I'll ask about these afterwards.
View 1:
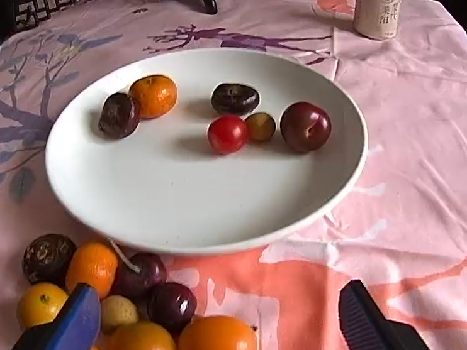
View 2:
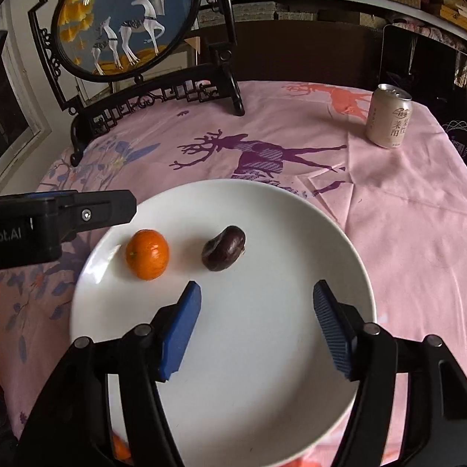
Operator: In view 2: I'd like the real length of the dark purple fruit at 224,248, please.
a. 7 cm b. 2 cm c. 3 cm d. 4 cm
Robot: d. 4 cm
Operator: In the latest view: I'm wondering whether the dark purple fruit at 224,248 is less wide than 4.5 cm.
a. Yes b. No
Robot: a. Yes
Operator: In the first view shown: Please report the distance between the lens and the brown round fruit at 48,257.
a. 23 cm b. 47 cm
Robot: a. 23 cm
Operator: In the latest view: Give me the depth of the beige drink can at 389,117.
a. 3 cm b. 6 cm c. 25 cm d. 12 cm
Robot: c. 25 cm
